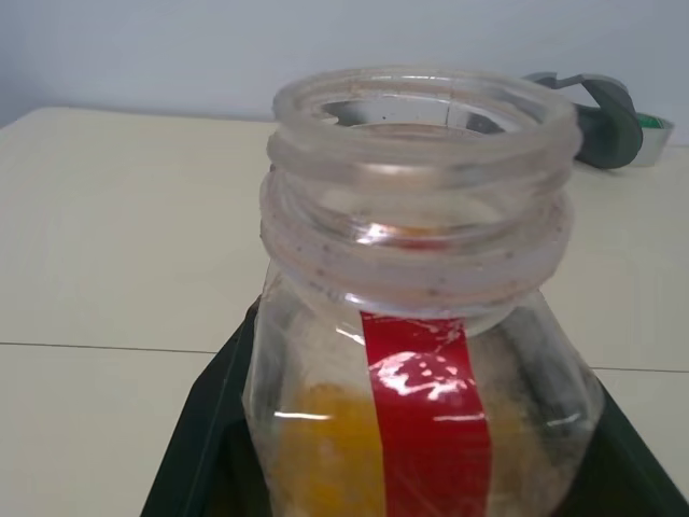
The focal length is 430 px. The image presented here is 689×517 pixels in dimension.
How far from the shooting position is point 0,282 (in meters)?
0.246

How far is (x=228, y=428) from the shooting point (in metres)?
0.062

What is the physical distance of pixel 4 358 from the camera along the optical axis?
0.667 feet

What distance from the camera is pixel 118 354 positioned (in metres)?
0.210

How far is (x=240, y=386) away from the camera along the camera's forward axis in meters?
0.067

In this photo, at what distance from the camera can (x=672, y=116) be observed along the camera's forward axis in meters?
0.528

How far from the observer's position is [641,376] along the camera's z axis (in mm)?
219

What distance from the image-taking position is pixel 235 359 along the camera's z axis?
72 millimetres
